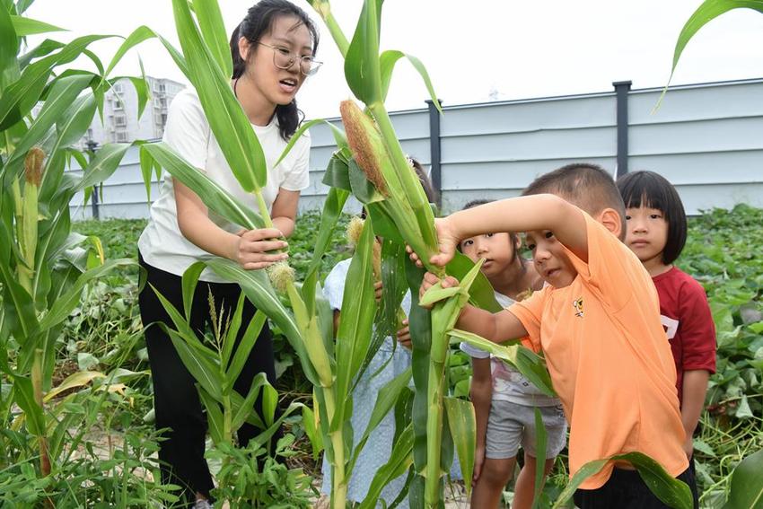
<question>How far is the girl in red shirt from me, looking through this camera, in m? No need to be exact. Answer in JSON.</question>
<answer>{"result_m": 2.7}</answer>
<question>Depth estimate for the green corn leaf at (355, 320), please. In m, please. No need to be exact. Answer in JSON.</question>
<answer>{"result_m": 2.4}</answer>
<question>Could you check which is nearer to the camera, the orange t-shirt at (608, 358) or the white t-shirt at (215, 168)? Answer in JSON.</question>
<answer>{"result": "orange t-shirt"}</answer>
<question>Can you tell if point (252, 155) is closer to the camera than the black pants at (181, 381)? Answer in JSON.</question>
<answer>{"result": true}</answer>
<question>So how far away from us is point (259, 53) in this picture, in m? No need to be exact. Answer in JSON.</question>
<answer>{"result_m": 2.7}</answer>
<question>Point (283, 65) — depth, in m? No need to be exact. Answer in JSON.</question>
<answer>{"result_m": 2.7}</answer>
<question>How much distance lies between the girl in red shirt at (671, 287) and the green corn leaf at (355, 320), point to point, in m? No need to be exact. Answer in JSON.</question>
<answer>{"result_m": 0.8}</answer>
